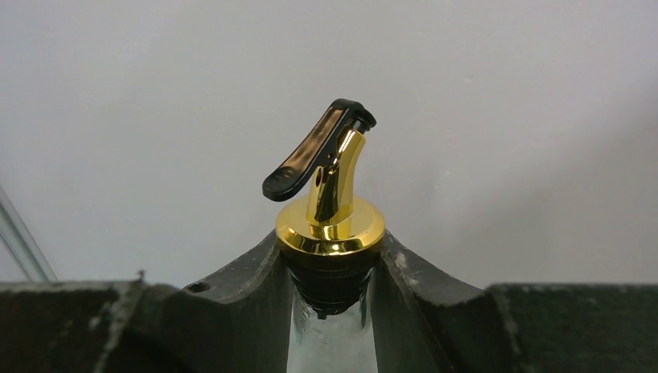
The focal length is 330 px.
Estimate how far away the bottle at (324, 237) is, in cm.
10.7
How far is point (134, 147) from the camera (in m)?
0.362
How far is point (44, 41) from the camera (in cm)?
34.4
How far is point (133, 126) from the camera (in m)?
0.347
